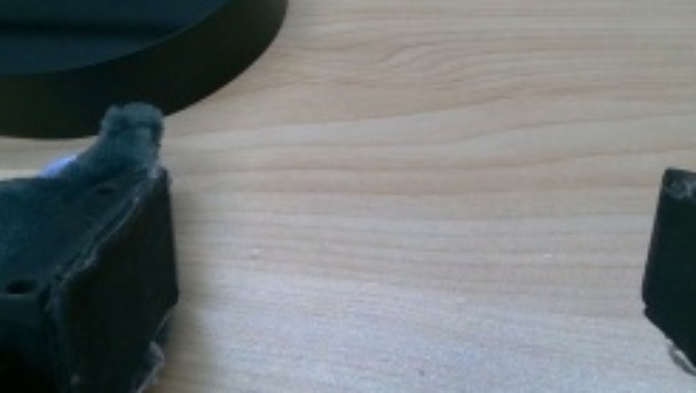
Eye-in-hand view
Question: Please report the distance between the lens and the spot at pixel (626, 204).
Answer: 18.0 cm

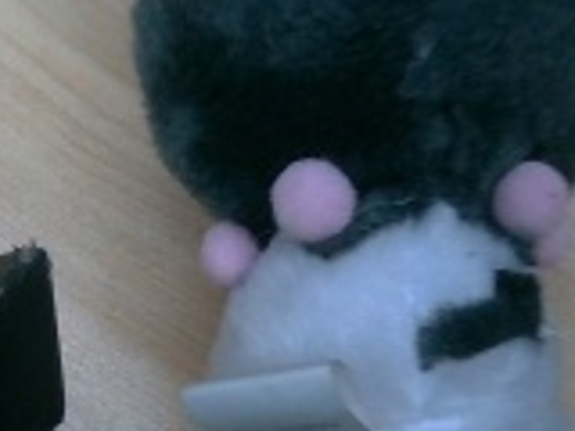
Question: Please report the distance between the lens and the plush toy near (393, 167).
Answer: 9.9 cm

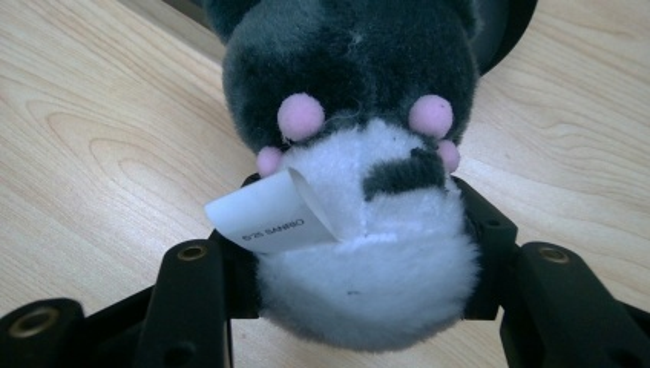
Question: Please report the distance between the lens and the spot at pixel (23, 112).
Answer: 19.1 cm

